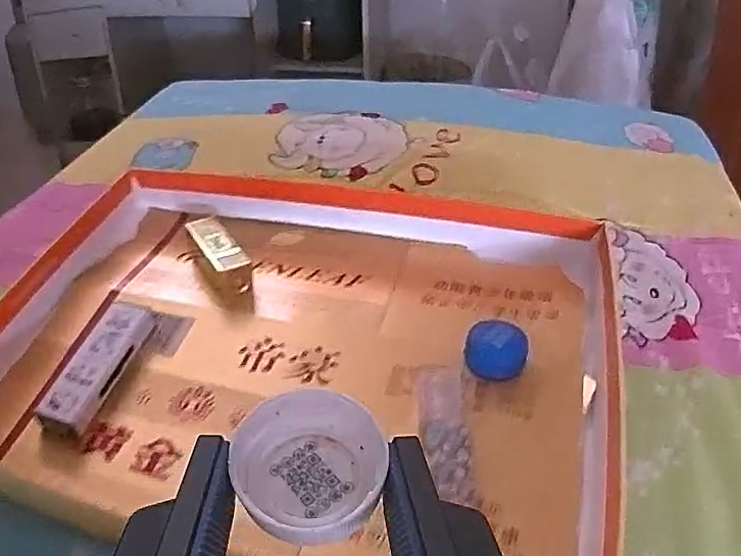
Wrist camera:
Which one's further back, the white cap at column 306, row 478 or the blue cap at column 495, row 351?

The blue cap.

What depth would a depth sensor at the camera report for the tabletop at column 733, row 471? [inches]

Approximately 8.9 inches.

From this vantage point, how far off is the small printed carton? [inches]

Approximately 11.1 inches.

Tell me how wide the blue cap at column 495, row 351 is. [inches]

Approximately 1.2 inches.

